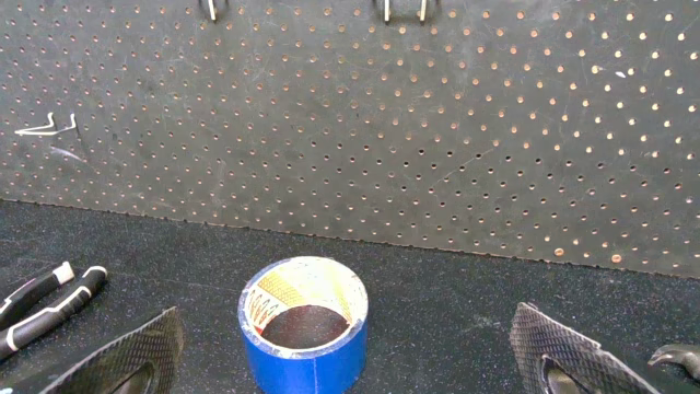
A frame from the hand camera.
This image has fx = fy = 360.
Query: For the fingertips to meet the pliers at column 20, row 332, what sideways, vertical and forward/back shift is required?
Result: About 24.4 centimeters left, 13.6 centimeters down and 10.7 centimeters forward.
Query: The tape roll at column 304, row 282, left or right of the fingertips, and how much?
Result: Just about 3.7 centimeters left.
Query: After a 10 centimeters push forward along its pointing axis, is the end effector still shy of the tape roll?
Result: Yes.
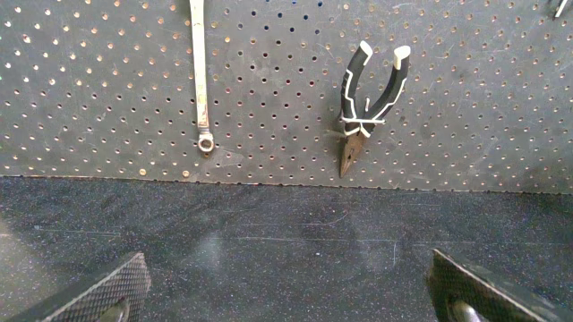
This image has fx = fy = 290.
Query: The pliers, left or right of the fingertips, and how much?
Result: Just about 7.1 centimeters right.
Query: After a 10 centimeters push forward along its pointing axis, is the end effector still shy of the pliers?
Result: Yes.
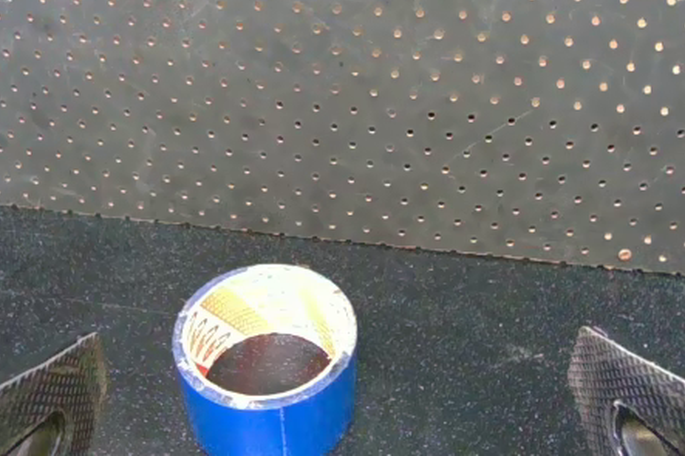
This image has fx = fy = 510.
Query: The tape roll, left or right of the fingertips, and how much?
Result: Just about 4.5 centimeters left.
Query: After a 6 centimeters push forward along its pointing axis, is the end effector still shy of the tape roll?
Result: Yes.
